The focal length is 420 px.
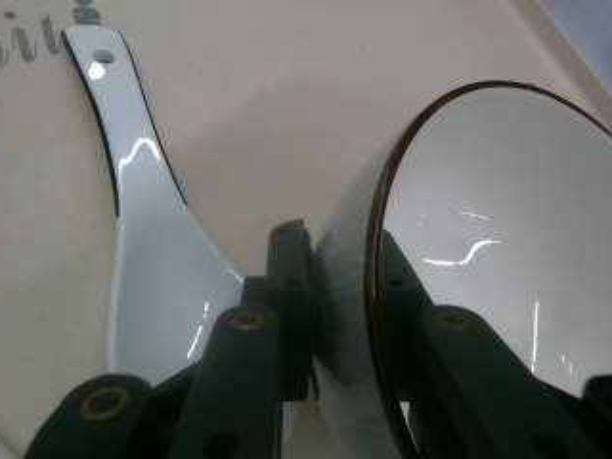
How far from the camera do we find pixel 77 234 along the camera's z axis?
4.36 inches

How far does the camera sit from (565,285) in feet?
0.534

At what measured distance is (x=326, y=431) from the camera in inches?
4.99

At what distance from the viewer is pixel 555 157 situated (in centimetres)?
14.4

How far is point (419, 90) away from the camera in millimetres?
202

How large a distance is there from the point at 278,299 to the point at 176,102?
9.0cm

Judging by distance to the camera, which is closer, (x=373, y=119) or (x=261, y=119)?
(x=261, y=119)

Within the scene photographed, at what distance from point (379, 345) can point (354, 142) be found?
0.114 metres

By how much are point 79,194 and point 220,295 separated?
5.2 cm

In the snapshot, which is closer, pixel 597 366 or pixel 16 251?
pixel 16 251

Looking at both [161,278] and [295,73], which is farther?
[295,73]

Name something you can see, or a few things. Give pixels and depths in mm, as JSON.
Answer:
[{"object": "white ceramic spoon", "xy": [142, 238], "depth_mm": 114}]

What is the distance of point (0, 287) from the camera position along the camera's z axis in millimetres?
99

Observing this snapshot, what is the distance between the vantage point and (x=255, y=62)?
0.159 metres

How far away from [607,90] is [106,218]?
0.990 feet

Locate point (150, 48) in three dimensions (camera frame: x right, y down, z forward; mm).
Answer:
(-54, -62, 139)

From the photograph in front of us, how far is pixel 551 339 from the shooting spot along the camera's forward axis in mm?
162

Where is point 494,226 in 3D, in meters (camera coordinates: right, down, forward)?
(0.074, -0.001, 0.166)
